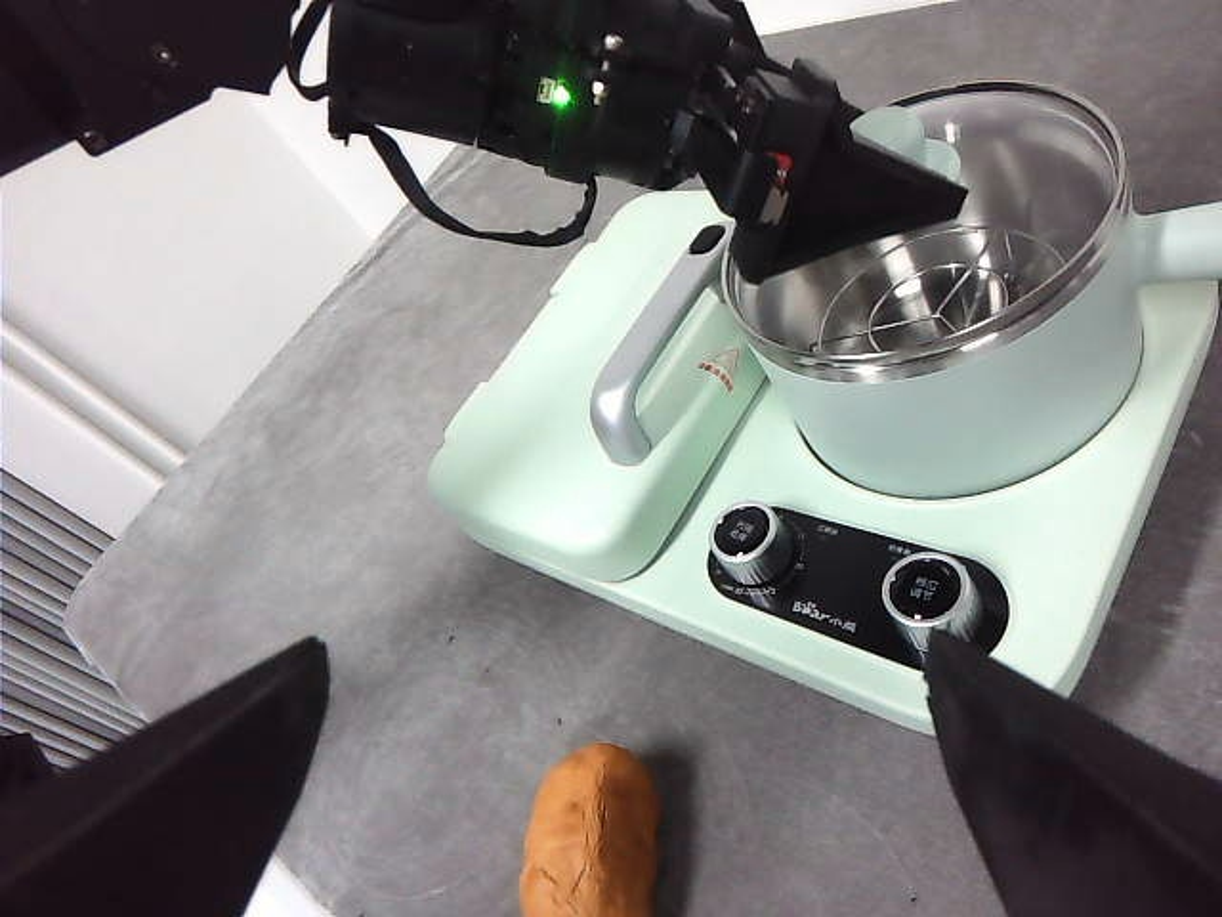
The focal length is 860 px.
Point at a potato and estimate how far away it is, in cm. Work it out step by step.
Pixel: (592, 835)
Opposite edges: (527, 830), (655, 830)
Span in the image = 655 - 527 = 128 px
Actual span ≈ 5.6 cm
Distance from the camera = focal length · actual span / span in the image = 860 · 5.6 / 128 = 37.6 cm
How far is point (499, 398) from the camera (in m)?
0.511
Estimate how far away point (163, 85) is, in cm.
27.2
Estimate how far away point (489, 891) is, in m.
0.421
